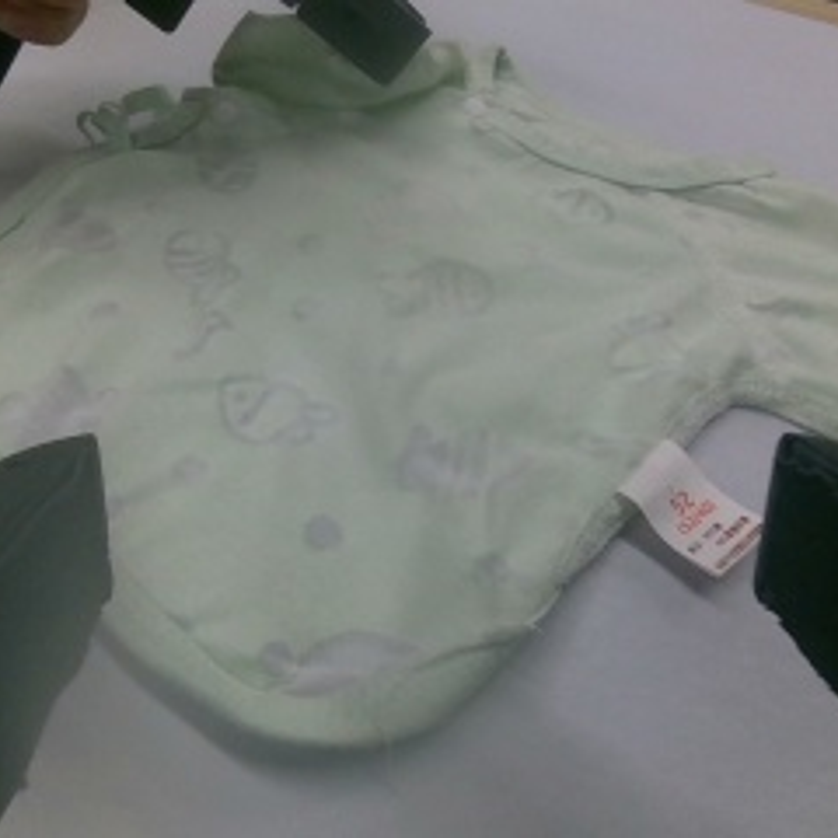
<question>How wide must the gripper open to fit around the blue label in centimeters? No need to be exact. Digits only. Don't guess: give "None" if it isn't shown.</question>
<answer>None</answer>
<question>Find the white care label and give the pixel. Don't guess: give "None" if it isn't shown.</question>
<answer><693, 508></answer>
